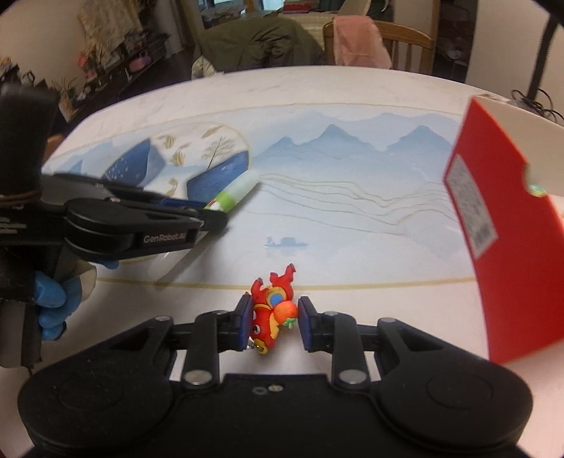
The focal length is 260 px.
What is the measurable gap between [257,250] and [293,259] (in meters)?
0.033

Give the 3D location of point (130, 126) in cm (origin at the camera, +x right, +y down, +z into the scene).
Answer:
(-27.8, -22.0, 41.4)

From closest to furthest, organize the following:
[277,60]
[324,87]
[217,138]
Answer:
[217,138]
[324,87]
[277,60]

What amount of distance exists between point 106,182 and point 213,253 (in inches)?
4.48

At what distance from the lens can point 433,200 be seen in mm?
234

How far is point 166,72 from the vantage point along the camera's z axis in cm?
280.1

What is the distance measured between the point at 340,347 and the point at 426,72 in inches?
46.23

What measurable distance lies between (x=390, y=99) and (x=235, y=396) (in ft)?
1.460

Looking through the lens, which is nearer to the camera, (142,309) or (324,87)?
(142,309)

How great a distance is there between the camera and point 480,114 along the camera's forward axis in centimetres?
15.0

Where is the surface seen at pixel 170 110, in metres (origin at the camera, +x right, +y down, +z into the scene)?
(-0.196, -0.241, 0.416)

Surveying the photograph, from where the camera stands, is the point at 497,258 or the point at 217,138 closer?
the point at 497,258

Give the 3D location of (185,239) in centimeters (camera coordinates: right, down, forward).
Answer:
(-5.4, -0.1, 15.2)

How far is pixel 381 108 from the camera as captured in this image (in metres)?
0.337

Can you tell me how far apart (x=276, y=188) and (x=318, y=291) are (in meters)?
0.118

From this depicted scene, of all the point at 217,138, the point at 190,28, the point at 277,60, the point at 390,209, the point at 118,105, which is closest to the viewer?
the point at 390,209

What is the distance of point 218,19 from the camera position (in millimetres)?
2205

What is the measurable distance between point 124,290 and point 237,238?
0.122 meters

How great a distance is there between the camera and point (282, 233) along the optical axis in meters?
0.234

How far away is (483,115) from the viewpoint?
0.147 meters

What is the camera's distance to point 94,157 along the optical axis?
378mm

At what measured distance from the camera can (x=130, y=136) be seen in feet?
1.279

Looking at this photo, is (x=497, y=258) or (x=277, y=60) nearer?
(x=497, y=258)
